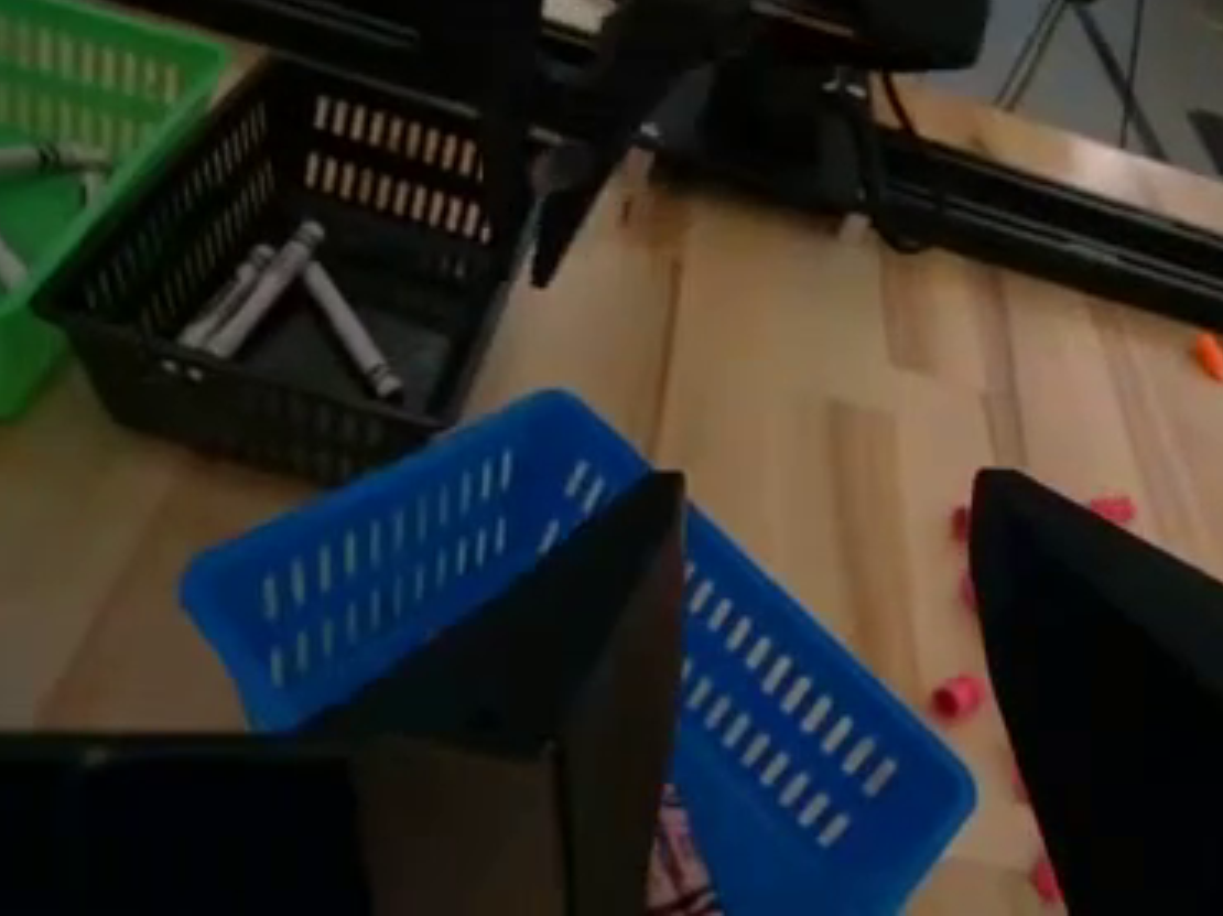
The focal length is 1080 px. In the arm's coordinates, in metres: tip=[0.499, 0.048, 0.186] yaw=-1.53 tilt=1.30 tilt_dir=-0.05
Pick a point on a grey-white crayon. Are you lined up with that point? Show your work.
Grey-white crayon: pixel (365, 352)
Spot straight below the gripper: below the picture
Offset right in the picture ≈ -0.081 m
Offset up in the picture ≈ 0.202 m
Picture right, in the arm's axes = (cos(yaw), sin(yaw)) = (cos(-1.53), sin(-1.53)) = (0.041, -0.999)
Picture up, in the arm's axes = (-sin(yaw), cos(yaw)) = (0.999, 0.041)
Move = offset right × picture right + offset up × picture up = -0.081 × (0.041, -0.999) + 0.202 × (0.999, 0.041) = (0.198, 0.089) m
Target = tip + move = (0.499, 0.048) + (0.198, 0.089) = (0.697, 0.137) m
Distance to move = √(0.198² + 0.089²) = 0.217 m
Lined up (within 0.02 m)? 0.217 ≥ 0.02, so no
